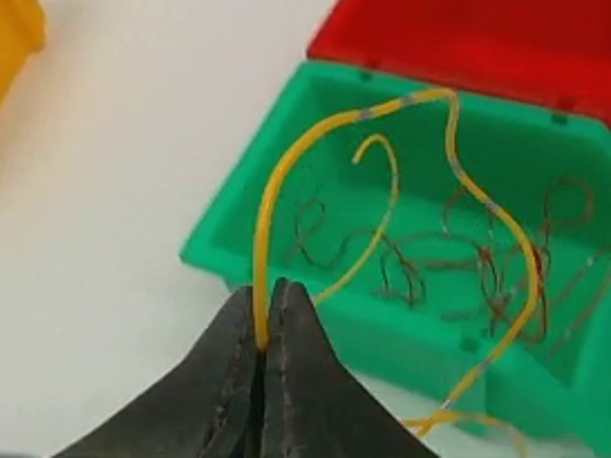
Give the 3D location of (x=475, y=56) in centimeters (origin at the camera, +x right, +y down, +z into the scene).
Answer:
(9.6, -9.7, 49.6)

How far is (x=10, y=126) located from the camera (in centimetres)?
53.5

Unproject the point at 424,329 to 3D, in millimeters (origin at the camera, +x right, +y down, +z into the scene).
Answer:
(43, 37, 327)

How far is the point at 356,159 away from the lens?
441 millimetres

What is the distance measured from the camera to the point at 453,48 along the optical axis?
1.635ft

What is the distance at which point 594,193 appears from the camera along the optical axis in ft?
1.263

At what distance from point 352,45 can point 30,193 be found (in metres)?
0.205

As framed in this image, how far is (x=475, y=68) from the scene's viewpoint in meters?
0.494

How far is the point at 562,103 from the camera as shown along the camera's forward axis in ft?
1.227

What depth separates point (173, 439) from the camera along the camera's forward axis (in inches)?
3.29

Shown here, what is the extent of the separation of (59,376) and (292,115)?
170 millimetres

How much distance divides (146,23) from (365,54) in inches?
8.33

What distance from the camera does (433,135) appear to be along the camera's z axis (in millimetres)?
405

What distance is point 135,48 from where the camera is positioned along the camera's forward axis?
0.557 m

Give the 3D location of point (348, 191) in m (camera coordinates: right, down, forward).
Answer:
(0.022, -0.020, 0.450)

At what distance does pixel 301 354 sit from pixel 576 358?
28.5 cm

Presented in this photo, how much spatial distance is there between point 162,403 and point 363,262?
0.343m

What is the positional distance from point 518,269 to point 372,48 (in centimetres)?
13.2
